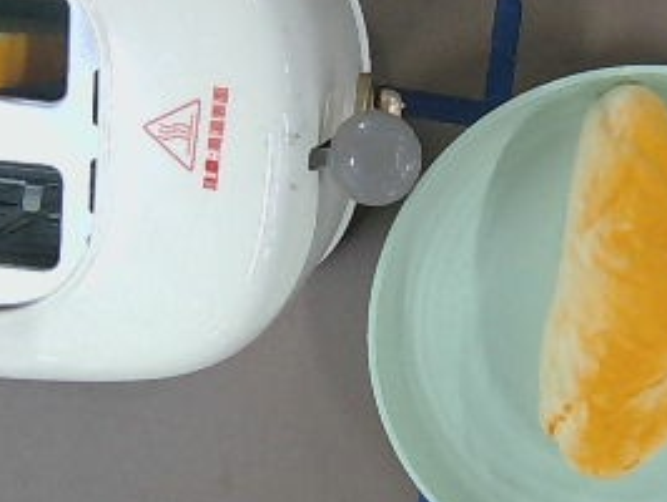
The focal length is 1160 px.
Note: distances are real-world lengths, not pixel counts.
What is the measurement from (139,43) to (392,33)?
0.164m

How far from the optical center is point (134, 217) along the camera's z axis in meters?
0.290

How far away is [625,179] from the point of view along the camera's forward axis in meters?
0.386

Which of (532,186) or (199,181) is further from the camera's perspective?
(532,186)

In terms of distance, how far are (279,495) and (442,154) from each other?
15.6cm

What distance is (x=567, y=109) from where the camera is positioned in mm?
412

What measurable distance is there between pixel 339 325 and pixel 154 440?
8.9 cm

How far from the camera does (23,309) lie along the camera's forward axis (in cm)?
29.9

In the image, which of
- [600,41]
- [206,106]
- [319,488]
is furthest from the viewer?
[319,488]

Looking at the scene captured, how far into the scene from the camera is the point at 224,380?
460mm

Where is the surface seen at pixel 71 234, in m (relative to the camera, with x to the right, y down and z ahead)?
(-0.065, -0.004, 0.298)

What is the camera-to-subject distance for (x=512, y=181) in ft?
1.404

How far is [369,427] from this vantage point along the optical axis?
0.457 m

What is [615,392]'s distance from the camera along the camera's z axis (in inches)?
15.78

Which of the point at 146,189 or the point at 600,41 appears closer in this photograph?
the point at 146,189

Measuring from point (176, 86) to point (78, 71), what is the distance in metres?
0.026

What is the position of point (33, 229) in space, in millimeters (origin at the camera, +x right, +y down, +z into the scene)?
(-84, -6, 336)

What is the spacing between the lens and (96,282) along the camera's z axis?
29.5 cm

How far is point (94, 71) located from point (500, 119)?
0.166 m

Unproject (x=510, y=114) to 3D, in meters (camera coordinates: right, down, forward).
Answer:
(0.063, -0.048, 0.408)

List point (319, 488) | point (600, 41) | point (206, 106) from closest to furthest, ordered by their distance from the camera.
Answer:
point (206, 106) → point (600, 41) → point (319, 488)

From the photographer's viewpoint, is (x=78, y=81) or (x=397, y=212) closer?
(x=78, y=81)
